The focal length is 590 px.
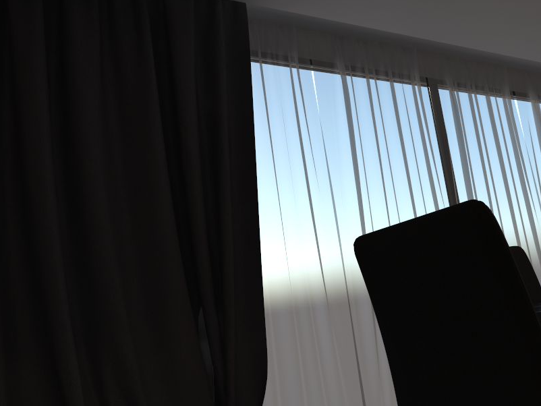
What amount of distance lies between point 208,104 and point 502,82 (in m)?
2.93

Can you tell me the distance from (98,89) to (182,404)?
1.56 m

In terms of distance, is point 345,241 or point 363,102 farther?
point 363,102

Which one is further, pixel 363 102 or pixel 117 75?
pixel 363 102

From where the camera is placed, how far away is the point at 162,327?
9.54 feet

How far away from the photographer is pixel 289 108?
12.3 feet

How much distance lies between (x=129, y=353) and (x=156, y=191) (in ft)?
2.52

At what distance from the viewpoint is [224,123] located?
3.24 meters

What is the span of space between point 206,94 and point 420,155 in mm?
1741

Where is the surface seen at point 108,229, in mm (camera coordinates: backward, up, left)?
(-2834, -120, 736)

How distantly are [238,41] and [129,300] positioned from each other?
1582 millimetres

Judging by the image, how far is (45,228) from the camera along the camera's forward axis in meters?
2.62

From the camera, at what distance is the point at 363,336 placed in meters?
3.67

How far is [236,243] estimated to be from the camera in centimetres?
325

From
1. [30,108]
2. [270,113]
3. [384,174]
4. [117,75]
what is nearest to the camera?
[30,108]

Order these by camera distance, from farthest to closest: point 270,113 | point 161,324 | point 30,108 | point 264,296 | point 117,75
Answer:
point 270,113, point 264,296, point 117,75, point 161,324, point 30,108

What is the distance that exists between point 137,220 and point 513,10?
8.52 feet

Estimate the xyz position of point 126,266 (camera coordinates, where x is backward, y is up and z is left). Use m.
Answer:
(-2.92, -0.30, 0.67)

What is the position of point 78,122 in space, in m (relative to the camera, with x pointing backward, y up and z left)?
(-2.87, 0.38, 0.88)

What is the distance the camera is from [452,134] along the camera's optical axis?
451cm

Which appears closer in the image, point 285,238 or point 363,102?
point 285,238

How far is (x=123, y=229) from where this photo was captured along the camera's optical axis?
2952mm

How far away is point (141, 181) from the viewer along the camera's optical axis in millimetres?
2998
